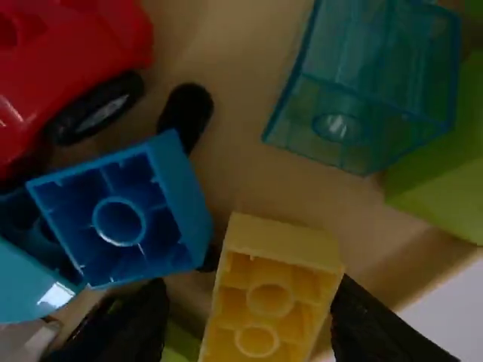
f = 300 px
**Question:** The yellow block — depth? A rough figure will do. Reply in plain English.
**Answer:** From where the picture was taken, the yellow block is about 8 cm away.

